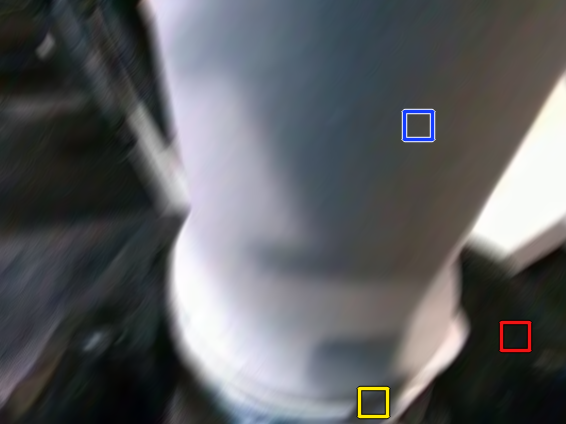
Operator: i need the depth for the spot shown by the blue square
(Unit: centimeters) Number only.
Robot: 4.3
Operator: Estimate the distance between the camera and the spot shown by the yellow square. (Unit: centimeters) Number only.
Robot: 7.4
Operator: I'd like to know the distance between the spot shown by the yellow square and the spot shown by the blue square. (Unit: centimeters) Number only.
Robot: 5.2
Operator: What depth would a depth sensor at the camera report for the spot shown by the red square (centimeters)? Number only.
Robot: 6.8
